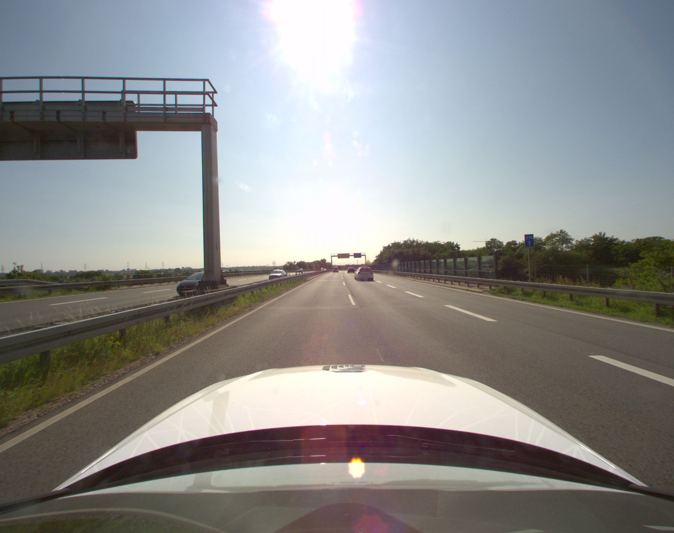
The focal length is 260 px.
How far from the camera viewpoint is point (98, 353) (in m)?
4.24

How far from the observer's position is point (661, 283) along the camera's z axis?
7.79 m

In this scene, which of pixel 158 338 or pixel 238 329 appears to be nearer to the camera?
pixel 158 338

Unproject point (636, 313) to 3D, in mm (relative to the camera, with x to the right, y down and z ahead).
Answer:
(9131, 1408, 7910)

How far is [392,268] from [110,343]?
152 ft

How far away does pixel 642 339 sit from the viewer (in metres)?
5.40

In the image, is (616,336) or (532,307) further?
(532,307)

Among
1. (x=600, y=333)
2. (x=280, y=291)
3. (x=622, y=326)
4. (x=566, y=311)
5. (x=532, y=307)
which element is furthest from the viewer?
(x=280, y=291)

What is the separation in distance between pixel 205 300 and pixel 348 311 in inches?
175

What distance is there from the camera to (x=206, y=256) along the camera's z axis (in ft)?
29.8

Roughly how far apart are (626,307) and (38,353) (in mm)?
14009

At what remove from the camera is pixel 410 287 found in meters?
18.8

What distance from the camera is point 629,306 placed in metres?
8.38

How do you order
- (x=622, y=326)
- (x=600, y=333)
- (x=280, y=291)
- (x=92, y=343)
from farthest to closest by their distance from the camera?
(x=280, y=291), (x=622, y=326), (x=600, y=333), (x=92, y=343)

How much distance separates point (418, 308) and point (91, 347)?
28.9ft

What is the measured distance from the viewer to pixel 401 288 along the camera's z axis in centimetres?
1882

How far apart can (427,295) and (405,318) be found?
664 cm

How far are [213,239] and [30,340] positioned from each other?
6216 millimetres

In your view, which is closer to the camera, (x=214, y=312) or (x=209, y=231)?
(x=214, y=312)

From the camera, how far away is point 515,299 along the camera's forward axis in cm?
1223

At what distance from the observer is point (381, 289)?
59.5ft

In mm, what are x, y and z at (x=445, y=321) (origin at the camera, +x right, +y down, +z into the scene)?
(2920, 1472, 7067)

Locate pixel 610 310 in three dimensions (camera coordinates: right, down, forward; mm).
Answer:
(8844, 1403, 8414)
